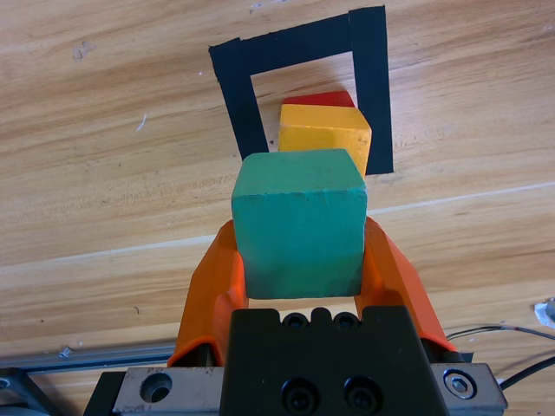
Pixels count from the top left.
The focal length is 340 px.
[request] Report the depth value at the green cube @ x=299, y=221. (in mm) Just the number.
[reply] 103
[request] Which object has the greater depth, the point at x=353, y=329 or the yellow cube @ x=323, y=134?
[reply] yellow cube @ x=323, y=134
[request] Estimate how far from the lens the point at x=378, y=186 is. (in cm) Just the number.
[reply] 24.2
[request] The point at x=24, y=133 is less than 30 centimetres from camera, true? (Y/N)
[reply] Y
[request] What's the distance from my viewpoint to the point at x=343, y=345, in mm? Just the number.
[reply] 69
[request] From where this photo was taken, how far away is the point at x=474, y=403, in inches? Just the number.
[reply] 2.5
